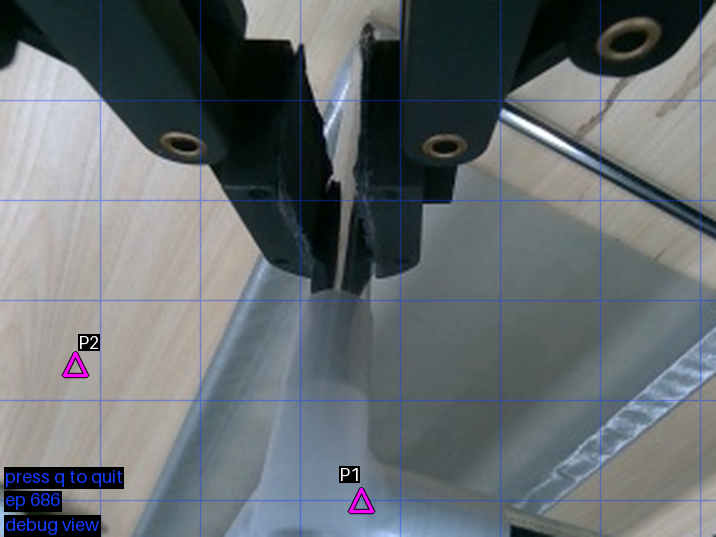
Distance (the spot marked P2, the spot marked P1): 0.31 meters
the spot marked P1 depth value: 0.07 meters
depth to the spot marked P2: 0.33 meters
